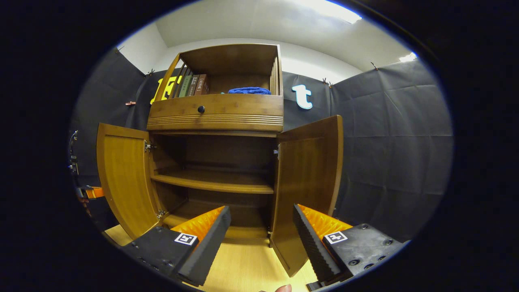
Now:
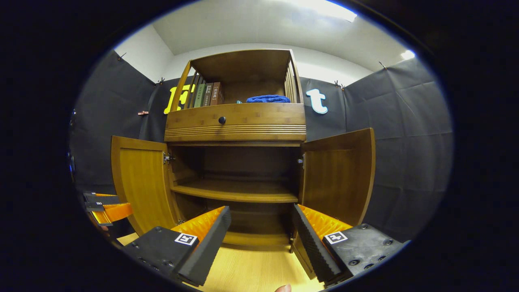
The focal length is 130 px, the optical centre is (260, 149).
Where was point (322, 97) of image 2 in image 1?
[308, 93]
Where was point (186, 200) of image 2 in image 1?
[165, 188]
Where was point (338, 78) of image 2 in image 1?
[327, 76]
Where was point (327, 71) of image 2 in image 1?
[319, 70]
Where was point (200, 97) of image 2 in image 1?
[185, 88]
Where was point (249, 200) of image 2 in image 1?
[225, 189]
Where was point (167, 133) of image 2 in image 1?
[150, 121]
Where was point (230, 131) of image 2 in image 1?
[208, 120]
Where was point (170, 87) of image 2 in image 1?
[158, 78]
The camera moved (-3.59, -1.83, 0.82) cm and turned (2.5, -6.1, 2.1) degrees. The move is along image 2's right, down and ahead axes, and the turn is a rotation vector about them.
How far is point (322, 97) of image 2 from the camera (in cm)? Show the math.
Same point in image 1: (308, 93)
Lens distortion: too large to triangulate
Depth by eye ≈ 103.5 cm
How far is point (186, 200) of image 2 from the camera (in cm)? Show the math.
Same point in image 1: (165, 188)
Lens distortion: too large to triangulate
Depth by eye ≈ 53.1 cm
